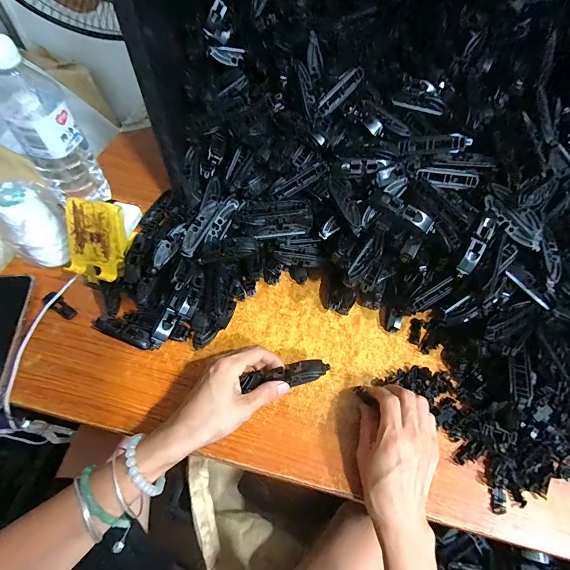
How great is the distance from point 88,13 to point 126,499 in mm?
705

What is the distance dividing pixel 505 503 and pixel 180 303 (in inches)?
15.28

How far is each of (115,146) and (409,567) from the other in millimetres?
687

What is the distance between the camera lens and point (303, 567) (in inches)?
17.62

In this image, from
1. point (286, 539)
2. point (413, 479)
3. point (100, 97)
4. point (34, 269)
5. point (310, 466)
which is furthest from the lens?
point (100, 97)

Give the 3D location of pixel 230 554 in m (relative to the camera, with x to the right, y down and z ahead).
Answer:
(-0.081, 0.407, 0.499)

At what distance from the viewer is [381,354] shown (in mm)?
406

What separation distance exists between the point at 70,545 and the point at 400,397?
31.0 centimetres

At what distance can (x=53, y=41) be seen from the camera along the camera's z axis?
1207 mm

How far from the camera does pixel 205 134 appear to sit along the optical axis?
0.44m

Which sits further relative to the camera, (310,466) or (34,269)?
(34,269)

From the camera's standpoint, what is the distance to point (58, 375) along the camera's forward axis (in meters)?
0.38

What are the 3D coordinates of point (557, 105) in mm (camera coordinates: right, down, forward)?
(327, -215, 408)

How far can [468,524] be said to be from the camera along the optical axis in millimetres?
315

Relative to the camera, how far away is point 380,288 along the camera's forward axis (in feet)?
1.37

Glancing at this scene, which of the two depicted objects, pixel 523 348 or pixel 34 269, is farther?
pixel 34 269

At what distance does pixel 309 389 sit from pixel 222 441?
107 mm

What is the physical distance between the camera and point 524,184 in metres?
0.39

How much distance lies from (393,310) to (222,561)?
0.44 meters

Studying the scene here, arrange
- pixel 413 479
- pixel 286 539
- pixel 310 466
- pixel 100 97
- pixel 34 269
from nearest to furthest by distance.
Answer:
pixel 413 479
pixel 310 466
pixel 34 269
pixel 286 539
pixel 100 97

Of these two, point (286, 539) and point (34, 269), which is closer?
point (34, 269)

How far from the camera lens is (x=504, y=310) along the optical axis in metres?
0.37

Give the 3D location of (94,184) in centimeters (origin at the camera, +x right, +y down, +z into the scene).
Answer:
(-26.8, -14.1, 48.1)
